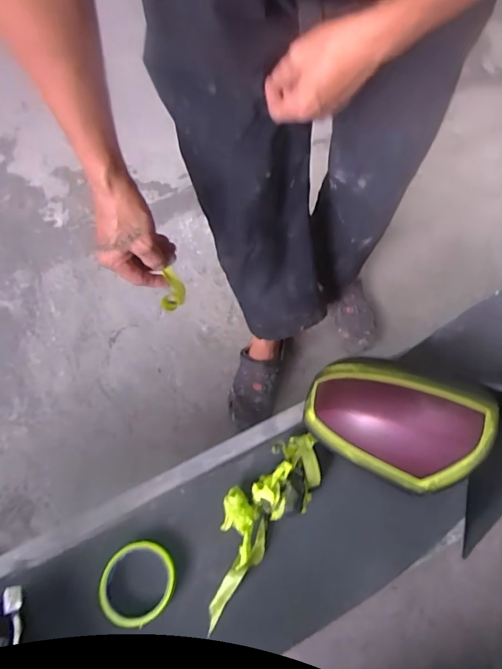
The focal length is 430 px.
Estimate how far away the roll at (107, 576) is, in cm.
54.0
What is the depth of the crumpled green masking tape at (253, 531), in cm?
56.4
